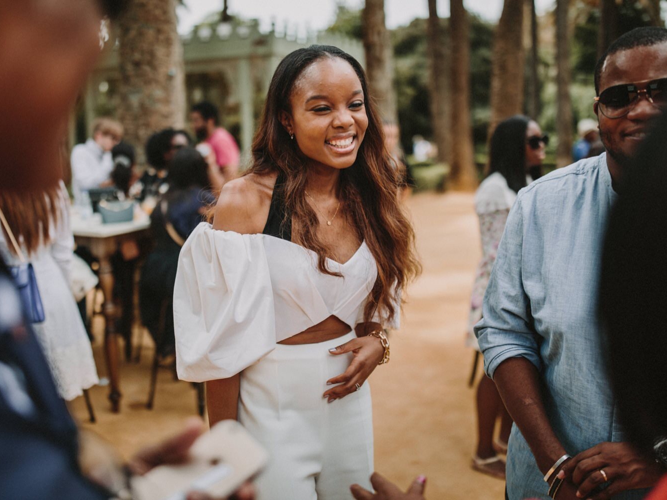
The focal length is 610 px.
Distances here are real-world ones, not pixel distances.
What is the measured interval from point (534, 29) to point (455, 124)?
3361 millimetres

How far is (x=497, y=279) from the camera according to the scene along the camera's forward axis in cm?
182

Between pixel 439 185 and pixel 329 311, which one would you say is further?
pixel 439 185

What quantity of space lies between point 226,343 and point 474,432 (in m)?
3.02

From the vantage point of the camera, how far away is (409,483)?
12.3 feet

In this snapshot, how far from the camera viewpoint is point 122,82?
8160mm

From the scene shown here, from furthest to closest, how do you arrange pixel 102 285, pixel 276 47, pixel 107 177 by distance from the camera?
pixel 276 47
pixel 107 177
pixel 102 285

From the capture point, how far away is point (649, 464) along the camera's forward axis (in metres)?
1.32

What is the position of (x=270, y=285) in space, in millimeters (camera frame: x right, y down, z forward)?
(-205, 117, 1981)

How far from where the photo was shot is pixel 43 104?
63 centimetres

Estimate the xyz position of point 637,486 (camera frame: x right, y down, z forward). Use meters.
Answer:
(0.74, 0.58, 1.50)

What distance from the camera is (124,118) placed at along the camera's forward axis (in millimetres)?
8145

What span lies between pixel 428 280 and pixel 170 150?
432 centimetres

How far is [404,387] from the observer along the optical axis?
524 centimetres

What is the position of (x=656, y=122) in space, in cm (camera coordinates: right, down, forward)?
(50, -20, 94)

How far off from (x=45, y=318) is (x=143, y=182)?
10.3 feet

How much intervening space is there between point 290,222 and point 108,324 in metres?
3.16

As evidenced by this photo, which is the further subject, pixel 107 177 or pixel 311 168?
pixel 107 177

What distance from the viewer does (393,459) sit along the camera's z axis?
4.05m

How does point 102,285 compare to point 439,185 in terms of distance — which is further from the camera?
point 439,185

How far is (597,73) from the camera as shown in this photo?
1904mm

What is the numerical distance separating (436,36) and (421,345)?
1509 cm

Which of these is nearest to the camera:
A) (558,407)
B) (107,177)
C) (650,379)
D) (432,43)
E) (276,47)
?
(650,379)
